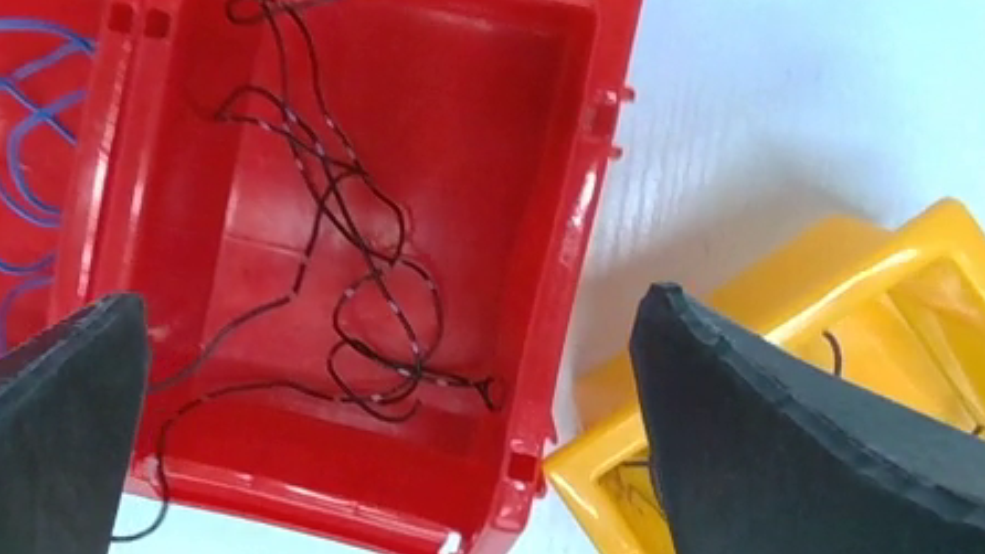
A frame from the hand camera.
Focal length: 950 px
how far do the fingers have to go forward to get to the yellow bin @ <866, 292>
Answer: 4 centimetres.
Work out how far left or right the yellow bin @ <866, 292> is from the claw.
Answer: 12 centimetres right.
